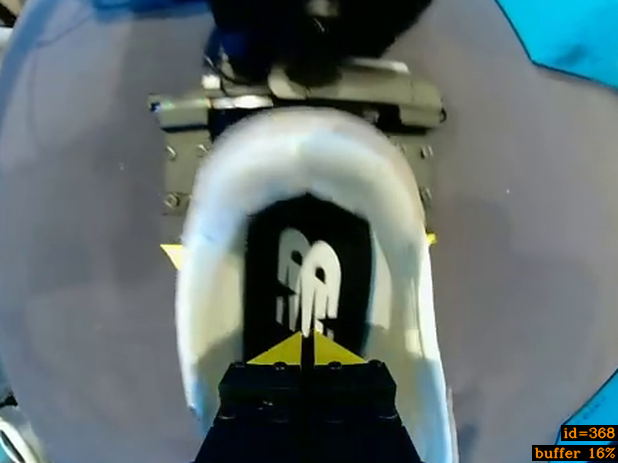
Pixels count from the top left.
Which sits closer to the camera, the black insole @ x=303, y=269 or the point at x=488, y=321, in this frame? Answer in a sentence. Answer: It looks like the black insole @ x=303, y=269 is nearer.
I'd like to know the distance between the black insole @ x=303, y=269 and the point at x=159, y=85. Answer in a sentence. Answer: The distance is about 16.5 cm.
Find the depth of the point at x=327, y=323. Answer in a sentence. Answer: I'd estimate 12.0 cm.
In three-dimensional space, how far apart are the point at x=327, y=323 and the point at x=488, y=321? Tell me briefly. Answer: Around 13.2 cm, point to point.
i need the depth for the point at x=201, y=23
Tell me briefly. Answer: Depth: 16.5 cm.
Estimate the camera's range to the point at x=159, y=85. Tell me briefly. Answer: 16.3 cm.
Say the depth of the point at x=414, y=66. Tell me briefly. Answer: Estimated at 16.9 cm.
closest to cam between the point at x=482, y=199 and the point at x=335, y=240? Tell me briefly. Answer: Closer: the point at x=335, y=240
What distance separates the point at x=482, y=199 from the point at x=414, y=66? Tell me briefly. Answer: Around 10.6 cm, point to point.
